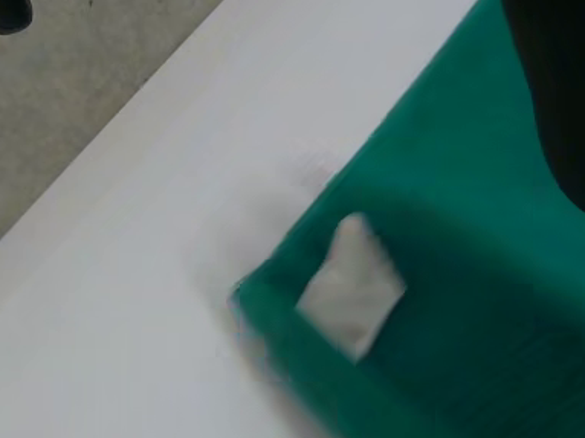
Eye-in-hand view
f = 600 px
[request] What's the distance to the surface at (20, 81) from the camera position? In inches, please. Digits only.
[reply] 23.3
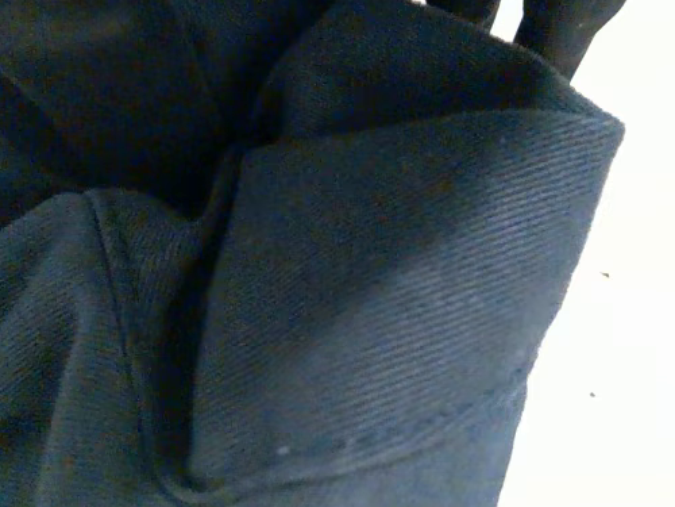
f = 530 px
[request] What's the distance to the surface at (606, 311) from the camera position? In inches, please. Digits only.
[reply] 21.2
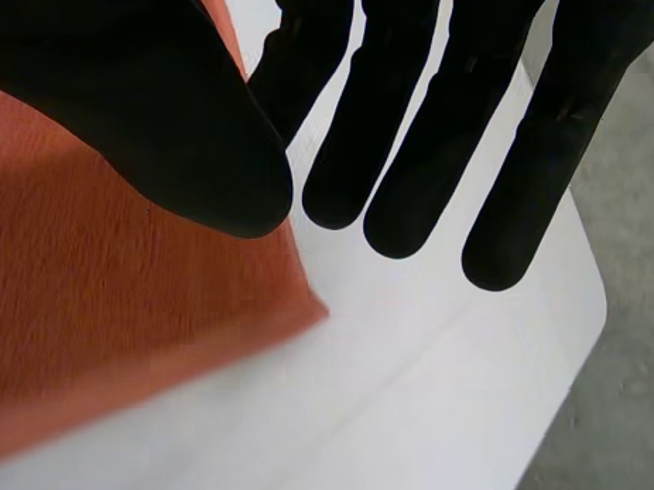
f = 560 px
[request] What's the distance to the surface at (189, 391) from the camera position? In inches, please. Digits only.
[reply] 8.7
